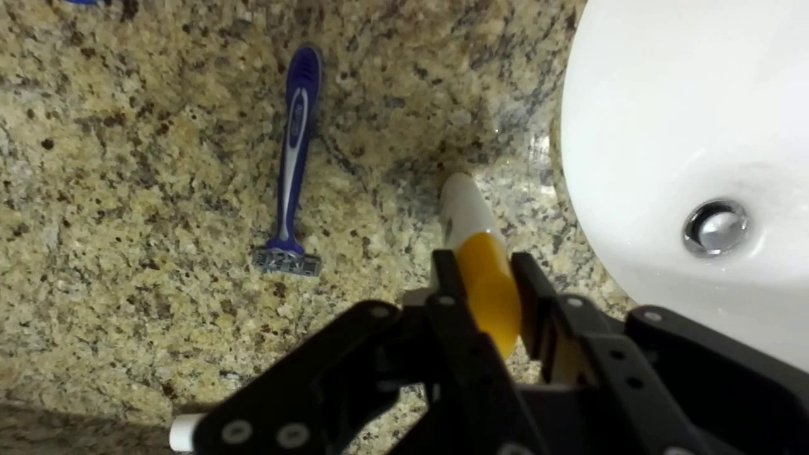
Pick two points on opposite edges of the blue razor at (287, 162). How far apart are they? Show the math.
Physical size ≈ 11.1 cm
Edge pixels: (286, 271), (288, 70)
Size in pixels = √((288 − 286)² + (271 − 70)²) = 201 px
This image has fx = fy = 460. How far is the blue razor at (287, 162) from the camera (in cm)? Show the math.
Distance from the camera = focal length × physical size ÷ size in pixels = 460 × 11.1 ÷ 201 = 25.4 cm
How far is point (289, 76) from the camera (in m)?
0.230
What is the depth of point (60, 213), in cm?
27.7
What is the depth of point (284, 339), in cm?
29.8
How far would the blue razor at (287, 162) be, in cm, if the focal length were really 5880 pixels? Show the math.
Distance from the camera = focal length × physical size ÷ size in pixels = 5880 × 11.1 ÷ 201 = 324.7 cm
